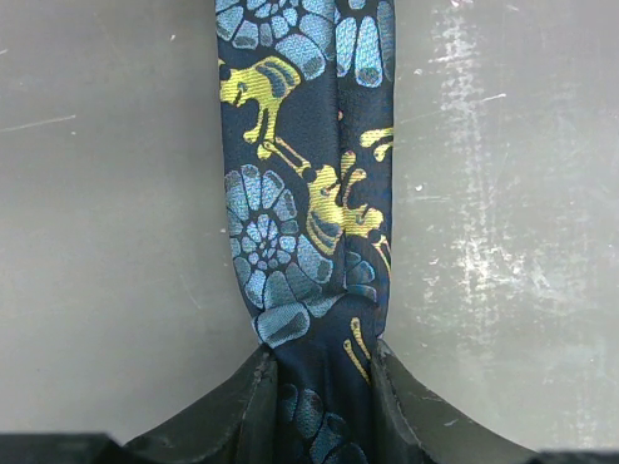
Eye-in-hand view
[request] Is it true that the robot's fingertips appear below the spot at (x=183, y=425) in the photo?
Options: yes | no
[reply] no
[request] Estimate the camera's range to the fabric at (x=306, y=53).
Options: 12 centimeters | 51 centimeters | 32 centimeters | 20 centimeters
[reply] 12 centimeters
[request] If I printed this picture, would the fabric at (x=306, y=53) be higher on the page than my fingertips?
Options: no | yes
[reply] yes
